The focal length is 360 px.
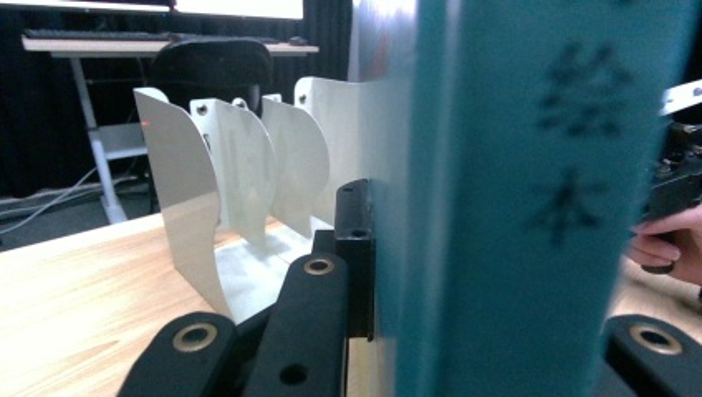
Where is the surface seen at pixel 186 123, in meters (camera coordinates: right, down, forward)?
(-0.100, -0.046, 0.216)

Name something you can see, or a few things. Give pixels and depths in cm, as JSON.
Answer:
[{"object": "dividers", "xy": [240, 166], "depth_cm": 32.4}]

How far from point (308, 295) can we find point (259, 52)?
1269 mm

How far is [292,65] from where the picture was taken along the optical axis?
214.6cm

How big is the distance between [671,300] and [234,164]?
43.2 centimetres

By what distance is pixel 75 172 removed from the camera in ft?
5.620

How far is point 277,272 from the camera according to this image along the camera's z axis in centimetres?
35.5

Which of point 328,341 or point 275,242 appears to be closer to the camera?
point 328,341

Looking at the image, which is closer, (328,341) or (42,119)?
(328,341)

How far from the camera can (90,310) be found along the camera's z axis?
0.975 feet

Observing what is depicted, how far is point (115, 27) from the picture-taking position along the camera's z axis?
146.9 centimetres

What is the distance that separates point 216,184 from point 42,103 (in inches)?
75.33

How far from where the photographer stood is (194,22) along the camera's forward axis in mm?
1628

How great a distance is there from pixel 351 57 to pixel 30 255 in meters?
2.322

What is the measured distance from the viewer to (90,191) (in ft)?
5.516

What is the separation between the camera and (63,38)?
1143mm

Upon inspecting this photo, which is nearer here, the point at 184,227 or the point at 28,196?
the point at 184,227

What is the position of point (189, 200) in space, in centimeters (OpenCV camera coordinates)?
(-11.6, 0.1, 25.6)
